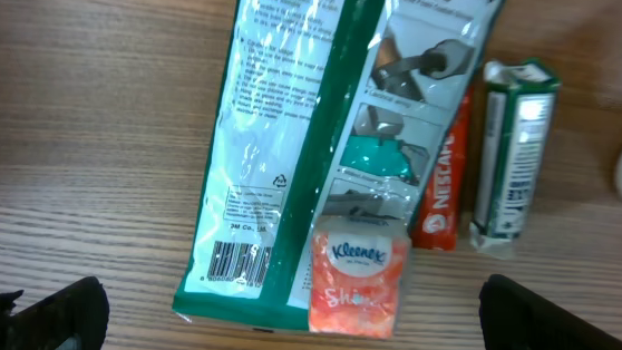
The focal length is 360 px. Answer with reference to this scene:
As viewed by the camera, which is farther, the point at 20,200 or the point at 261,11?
the point at 20,200

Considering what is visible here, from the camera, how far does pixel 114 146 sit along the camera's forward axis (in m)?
0.206

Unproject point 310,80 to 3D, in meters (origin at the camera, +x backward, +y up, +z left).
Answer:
(-0.194, 0.051, 0.001)

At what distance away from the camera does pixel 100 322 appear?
9.0 cm

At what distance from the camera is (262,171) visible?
20.9cm

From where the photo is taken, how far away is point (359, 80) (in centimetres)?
19.5

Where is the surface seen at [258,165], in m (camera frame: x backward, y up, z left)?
(-0.207, 0.005, 0.031)

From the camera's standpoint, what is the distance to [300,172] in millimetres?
213

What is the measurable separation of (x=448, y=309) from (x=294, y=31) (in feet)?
0.748

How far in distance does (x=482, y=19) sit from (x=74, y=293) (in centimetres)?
20.7

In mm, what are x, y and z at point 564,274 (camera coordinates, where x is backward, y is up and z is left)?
(-280, -75, -191)

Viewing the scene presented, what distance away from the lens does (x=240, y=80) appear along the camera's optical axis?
0.188 m

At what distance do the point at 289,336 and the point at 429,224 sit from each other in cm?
13.2

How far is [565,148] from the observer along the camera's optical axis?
9.53 inches

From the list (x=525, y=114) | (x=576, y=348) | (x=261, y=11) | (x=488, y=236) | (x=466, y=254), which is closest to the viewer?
(x=576, y=348)

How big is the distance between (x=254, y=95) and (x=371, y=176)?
83 millimetres

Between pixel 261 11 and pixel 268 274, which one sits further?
pixel 268 274

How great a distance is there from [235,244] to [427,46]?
0.155 m

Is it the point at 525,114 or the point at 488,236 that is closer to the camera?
the point at 525,114

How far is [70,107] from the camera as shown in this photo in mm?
195

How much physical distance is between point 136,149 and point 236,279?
10.1 cm

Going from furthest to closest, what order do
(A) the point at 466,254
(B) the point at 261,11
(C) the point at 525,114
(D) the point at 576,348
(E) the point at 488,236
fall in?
(A) the point at 466,254 → (E) the point at 488,236 → (C) the point at 525,114 → (B) the point at 261,11 → (D) the point at 576,348

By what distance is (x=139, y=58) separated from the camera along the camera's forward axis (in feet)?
0.629
